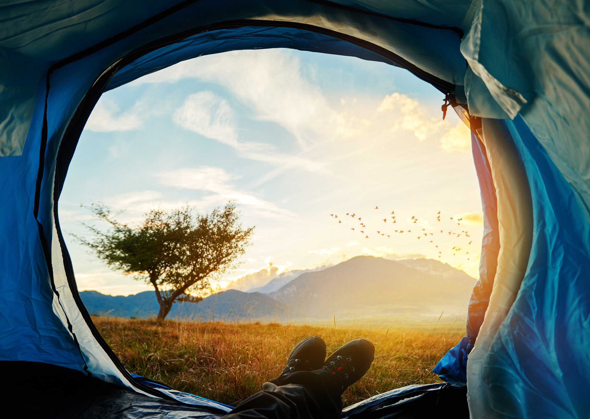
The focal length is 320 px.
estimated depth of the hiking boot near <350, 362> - 4 feet.
